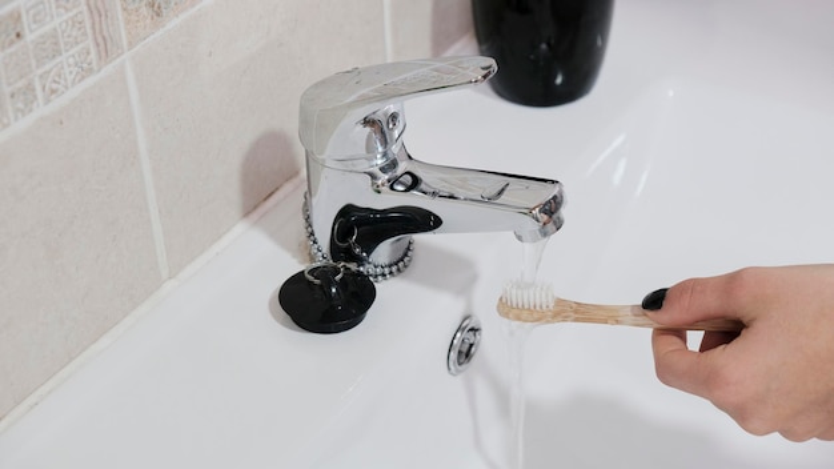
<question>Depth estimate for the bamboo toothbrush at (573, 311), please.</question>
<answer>I'd estimate 82 cm.</answer>
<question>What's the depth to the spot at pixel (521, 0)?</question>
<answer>About 97 cm.</answer>
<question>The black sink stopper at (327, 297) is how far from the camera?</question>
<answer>Somewhere near 84 cm.</answer>
